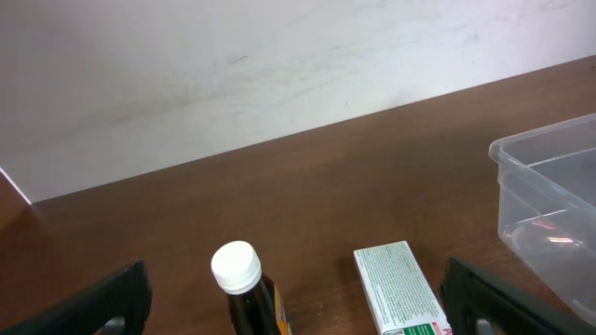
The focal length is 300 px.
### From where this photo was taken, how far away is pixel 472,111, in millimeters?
542 mm

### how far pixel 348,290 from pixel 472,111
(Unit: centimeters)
42.9 cm

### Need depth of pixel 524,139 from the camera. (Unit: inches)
10.1 in

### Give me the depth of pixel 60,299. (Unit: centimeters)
37.4 cm

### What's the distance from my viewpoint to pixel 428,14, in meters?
0.560 m

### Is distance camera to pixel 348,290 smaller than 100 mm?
no

